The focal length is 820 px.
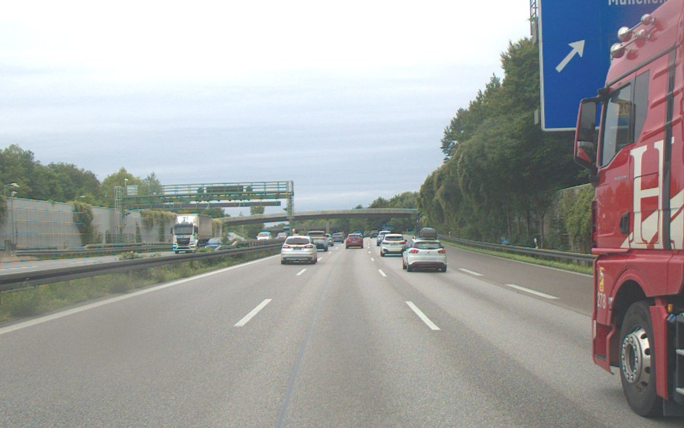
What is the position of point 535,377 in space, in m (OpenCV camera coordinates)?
(2.13, 1.72, 8.96)

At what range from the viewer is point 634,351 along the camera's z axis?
7.43 m

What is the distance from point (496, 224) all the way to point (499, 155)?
637 inches

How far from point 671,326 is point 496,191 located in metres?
65.5

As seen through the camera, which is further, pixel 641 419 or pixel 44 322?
pixel 44 322

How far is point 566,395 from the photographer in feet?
26.4

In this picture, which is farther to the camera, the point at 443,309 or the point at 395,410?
the point at 443,309

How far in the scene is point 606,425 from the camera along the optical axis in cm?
667

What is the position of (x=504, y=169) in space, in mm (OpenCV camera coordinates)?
(11798, -3073, 59385)

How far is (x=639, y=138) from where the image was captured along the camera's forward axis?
7566 mm

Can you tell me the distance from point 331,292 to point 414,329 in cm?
910

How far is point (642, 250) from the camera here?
7.33 meters

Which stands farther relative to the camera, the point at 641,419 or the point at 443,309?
the point at 443,309

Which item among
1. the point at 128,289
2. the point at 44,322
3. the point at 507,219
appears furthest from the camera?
the point at 507,219

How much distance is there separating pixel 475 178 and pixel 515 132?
65.4 ft

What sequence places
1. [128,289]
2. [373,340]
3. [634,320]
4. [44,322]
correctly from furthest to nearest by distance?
[128,289]
[44,322]
[373,340]
[634,320]

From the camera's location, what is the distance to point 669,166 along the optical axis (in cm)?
673

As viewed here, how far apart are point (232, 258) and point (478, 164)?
30.7m

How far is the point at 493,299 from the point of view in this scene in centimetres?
2017

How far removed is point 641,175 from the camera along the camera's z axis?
738cm

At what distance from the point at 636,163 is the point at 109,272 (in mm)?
17028

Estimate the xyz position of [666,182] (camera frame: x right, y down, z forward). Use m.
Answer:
(2.70, -0.25, 6.81)

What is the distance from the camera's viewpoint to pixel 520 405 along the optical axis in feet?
24.8
